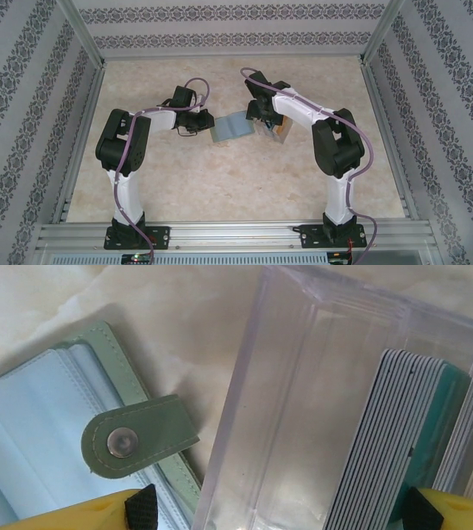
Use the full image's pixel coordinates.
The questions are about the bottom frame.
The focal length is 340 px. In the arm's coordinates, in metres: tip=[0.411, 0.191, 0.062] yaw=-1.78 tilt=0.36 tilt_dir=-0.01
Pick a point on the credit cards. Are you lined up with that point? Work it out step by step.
Credit cards: pixel (380, 462)
Where the gripper would land: (286, 449)
Gap right in the picture ≈ 0.026 m
Gap up in the picture ≈ 0.015 m, after correcting for the viewing angle (in raw pixels, the point is below the landing spot)
Picture right, in the arm's axes = (cos(yaw), sin(yaw)) = (cos(-1.78), sin(-1.78)) = (-0.208, -0.978)
Picture up, in the arm's axes = (-sin(yaw), cos(yaw)) = (0.978, -0.208)
Move = gap right × picture right + gap up × picture up = 0.026 × (-0.208, -0.978) + 0.015 × (0.978, -0.208) = (0.009, -0.029) m
New position = tip + move = (0.411, 0.191) + (0.009, -0.029) = (0.420, 0.162) m
Length of the move = √(0.009² + (-0.029)²) = 0.030 m
Lined up (within 0.02 m)? 0.030 ≥ 0.02, so no
